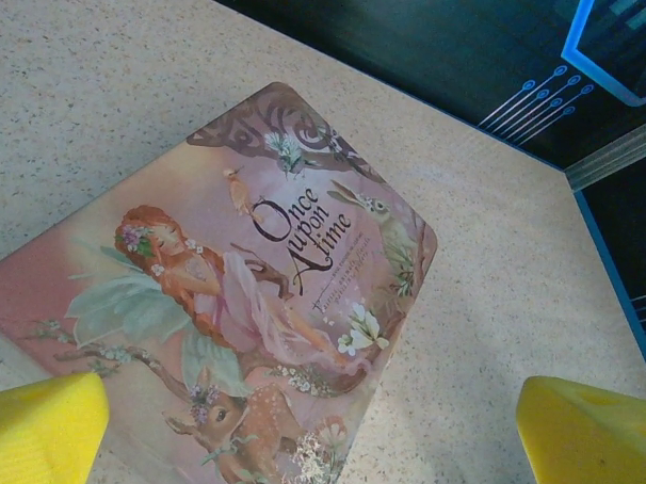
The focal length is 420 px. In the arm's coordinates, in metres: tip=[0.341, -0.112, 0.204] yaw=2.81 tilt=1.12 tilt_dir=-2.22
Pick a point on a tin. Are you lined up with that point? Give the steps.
Tin: pixel (231, 257)
Going straight down, the gripper lands at: (172, 441)
Error right in the picture ≈ 0.015 m
Error up in the picture ≈ 0.092 m
Picture right, in the arm's axes = (cos(yaw), sin(yaw)) = (cos(2.81), sin(2.81)) = (-0.946, 0.326)
Picture up, in the arm's axes = (-sin(yaw), cos(yaw)) = (-0.326, -0.946)
Move = error right * picture right + error up * picture up = 0.015 * (-0.946, 0.326) + 0.092 * (-0.326, -0.946) = (-0.044, -0.082) m
Goal = tip + move = (0.341, -0.112) + (-0.044, -0.082) = (0.297, -0.194) m
Distance to move = sqrt((-0.044)^2 + (-0.082)^2) = 0.093 m
Lined up (within 0.02 m)? 0.093 >= 0.02, so no
